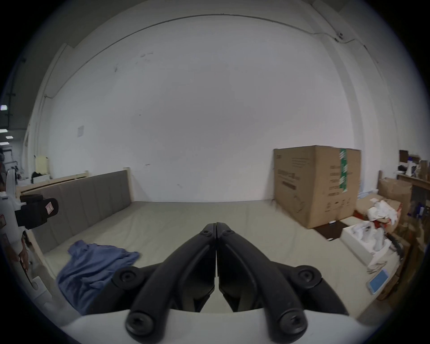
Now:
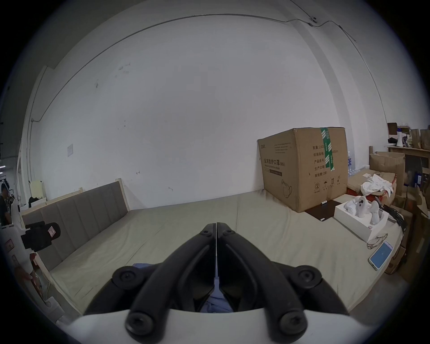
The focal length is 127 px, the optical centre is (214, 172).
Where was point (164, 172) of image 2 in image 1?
[176, 168]
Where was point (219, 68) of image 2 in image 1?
[244, 70]
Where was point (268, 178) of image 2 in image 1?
[280, 189]
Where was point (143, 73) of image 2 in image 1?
[167, 65]
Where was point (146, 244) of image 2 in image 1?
[149, 241]
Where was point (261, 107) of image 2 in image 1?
[282, 117]
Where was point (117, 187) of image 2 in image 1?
[124, 176]
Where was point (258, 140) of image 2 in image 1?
[274, 150]
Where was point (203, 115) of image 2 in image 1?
[223, 116]
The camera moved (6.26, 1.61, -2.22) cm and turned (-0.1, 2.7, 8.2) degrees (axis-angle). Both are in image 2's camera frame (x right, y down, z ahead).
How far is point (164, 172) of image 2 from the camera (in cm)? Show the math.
Same point in image 1: (176, 168)
Lens distortion: small
Corrected for the turn = (176, 168) rotated by (0.1, -2.7, -8.2) degrees = (169, 174)
Shift in x = 169 - 164 = 5 px, too small to triangulate
Estimated depth ~ 118.7 cm
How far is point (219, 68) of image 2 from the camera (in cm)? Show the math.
Same point in image 1: (244, 70)
Lens distortion: too large to triangulate
Estimated depth ~ 105.6 cm
